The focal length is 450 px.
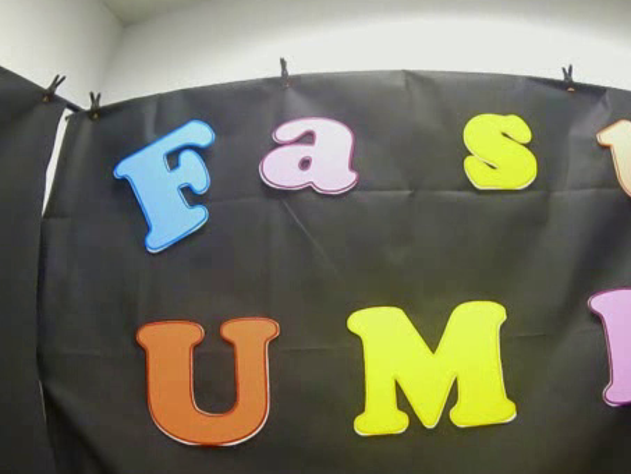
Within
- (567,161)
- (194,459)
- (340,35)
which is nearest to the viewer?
(194,459)

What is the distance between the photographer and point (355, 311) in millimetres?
865

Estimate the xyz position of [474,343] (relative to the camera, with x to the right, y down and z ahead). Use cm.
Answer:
(31.4, 23.4, 81.6)

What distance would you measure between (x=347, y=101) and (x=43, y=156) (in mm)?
780

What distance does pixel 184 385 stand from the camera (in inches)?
32.50

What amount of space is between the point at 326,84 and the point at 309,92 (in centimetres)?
5.1

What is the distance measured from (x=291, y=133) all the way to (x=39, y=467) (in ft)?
3.33

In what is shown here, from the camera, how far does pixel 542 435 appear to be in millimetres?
723

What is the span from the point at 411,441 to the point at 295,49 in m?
1.44

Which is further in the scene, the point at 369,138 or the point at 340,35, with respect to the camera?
the point at 340,35

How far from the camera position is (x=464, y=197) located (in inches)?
37.12

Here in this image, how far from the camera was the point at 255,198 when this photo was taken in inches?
38.42

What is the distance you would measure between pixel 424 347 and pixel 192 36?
1647 mm

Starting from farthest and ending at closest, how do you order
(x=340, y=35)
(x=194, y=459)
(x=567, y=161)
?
(x=340, y=35), (x=567, y=161), (x=194, y=459)

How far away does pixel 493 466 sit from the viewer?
711mm

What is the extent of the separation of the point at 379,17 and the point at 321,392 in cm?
145.1

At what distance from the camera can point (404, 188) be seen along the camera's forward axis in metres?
0.96

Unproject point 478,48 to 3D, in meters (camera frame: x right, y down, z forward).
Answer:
(0.464, -0.700, 1.223)

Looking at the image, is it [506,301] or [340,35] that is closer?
[506,301]

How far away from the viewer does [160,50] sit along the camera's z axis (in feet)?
5.44

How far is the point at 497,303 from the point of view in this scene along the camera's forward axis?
84.7 centimetres

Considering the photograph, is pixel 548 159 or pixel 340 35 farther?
pixel 340 35

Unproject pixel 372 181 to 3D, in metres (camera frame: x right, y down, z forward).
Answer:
(0.121, -0.140, 0.973)
